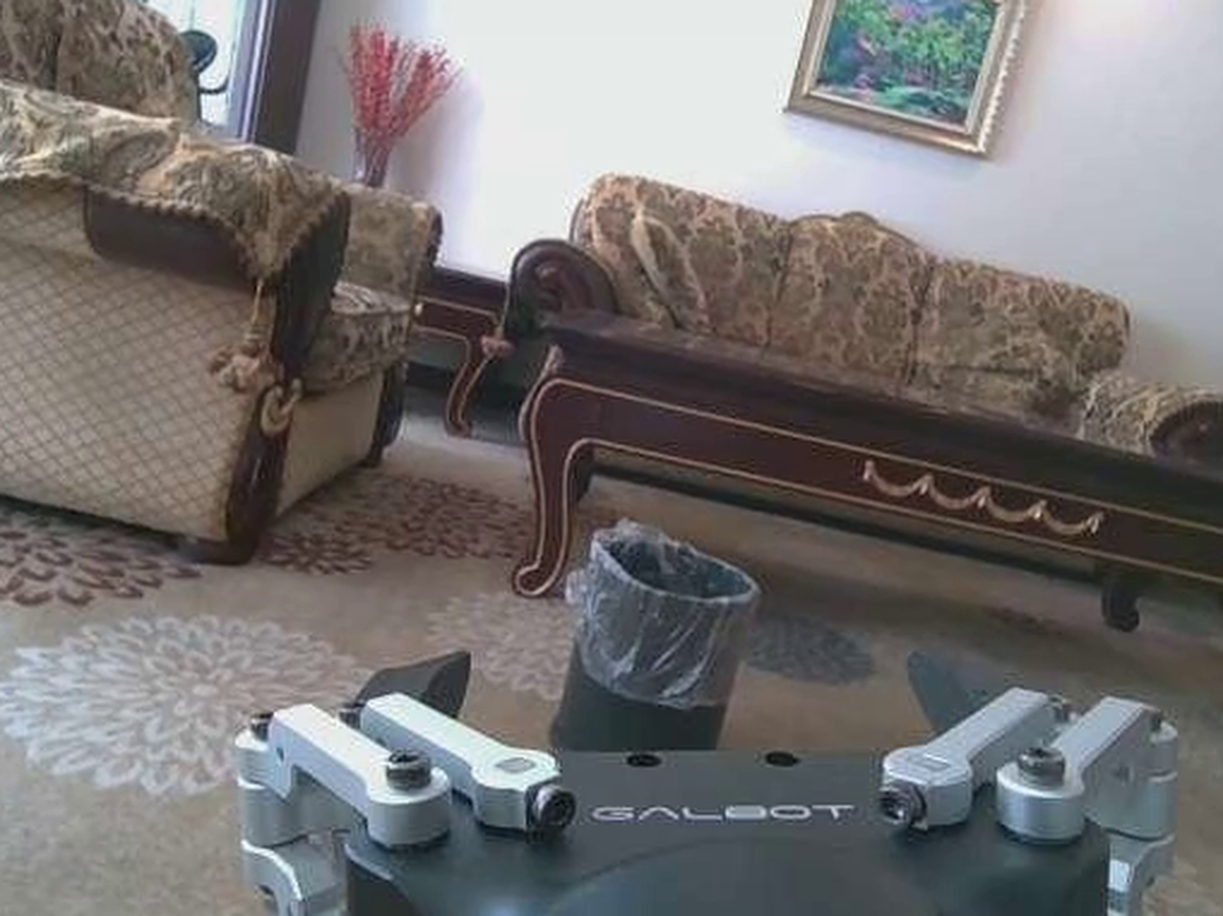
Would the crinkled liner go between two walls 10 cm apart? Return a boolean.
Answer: False
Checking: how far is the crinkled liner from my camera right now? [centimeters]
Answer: Roughly 112.8 cm.
